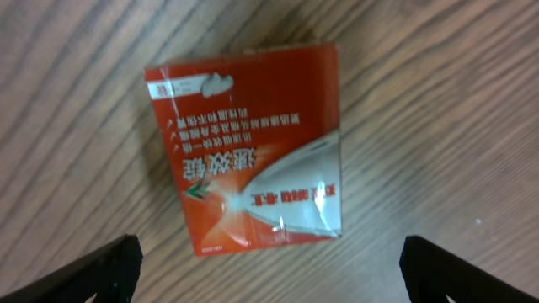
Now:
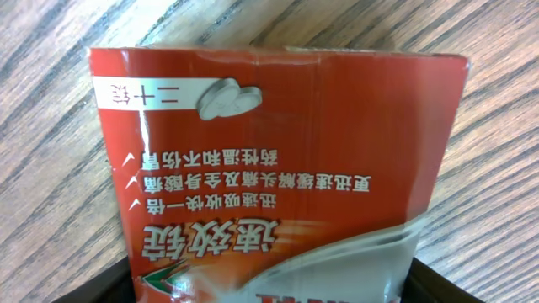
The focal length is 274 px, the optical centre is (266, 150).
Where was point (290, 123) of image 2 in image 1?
[245, 95]
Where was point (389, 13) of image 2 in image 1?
[310, 17]
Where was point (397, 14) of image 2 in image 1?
[313, 20]
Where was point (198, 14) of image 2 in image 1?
[187, 39]
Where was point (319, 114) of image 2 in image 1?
[260, 88]
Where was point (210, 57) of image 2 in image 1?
[197, 65]
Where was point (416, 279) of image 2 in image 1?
on the gripper
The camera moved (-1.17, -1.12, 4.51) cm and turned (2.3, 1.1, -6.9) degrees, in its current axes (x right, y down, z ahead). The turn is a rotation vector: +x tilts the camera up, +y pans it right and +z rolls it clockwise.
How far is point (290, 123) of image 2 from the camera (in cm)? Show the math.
In image 1: (245, 95)
Lens distortion: small
With the camera's turn undone = (245, 95) rotated by (-2.3, -1.1, 6.9) degrees = (246, 104)
Shift in x = 246 − 290 = -44 px
Pixels from centre = 246 − 266 = -20 px
Depth = (focal length × move right − pixels from centre × move ahead) / shift = (274 × (-1.17) − (-20) × 4.51) / (-44) = (-320.58 − (-90.2)) / (-44) = -230.38 / (-44) = 5.2 cm
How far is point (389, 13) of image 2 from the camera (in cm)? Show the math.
In image 1: (310, 17)
Lens distortion: small
With the camera's turn undone = (310, 17) rotated by (-2.3, -1.1, 6.9) degrees = (319, 36)
Shift in x = 319 − 389 = -70 px
Pixels from centre = 319 − 266 = 53 px
Depth = (focal length × move right − pixels from centre × move ahead) / shift = (274 × (-1.17) − 53 × 4.51) / (-70) = (-320.58 − 239.03) / (-70) = -559.61 / (-70) = 8.0 cm
